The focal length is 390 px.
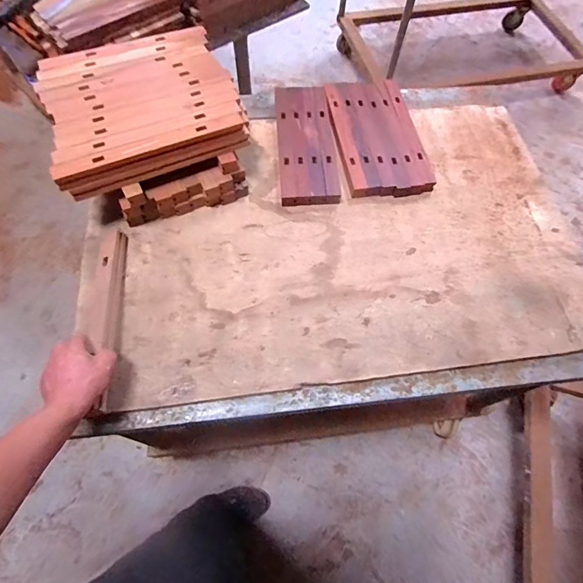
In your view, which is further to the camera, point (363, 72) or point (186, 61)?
point (363, 72)

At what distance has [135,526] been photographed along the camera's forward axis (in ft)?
3.805

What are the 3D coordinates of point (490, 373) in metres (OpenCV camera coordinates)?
(0.344, 0.141, 0.678)

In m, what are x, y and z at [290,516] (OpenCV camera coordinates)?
(-0.001, 0.675, 1.204)

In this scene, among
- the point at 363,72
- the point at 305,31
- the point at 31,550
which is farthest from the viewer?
the point at 305,31

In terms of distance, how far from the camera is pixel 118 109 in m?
0.698

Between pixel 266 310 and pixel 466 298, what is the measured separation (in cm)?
36.7

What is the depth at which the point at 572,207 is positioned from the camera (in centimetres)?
162.7

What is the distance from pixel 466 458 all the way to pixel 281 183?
1052 millimetres

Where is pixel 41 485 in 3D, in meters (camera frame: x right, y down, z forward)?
(-0.742, 0.575, 1.200)

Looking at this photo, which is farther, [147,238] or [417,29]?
[417,29]

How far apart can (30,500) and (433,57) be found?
248.0 cm

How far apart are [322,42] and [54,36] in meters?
1.611

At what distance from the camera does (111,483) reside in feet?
3.961

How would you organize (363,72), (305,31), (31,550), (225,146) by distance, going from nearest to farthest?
(225,146), (31,550), (363,72), (305,31)

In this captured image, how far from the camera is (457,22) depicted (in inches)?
82.45

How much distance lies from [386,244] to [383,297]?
11.6cm

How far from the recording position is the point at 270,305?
707 millimetres

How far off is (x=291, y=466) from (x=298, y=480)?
0.142 feet

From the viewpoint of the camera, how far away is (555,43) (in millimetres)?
1953

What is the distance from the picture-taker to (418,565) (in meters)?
1.162

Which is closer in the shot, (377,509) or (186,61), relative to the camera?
(186,61)

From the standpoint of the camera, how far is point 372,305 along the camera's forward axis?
2.341 ft
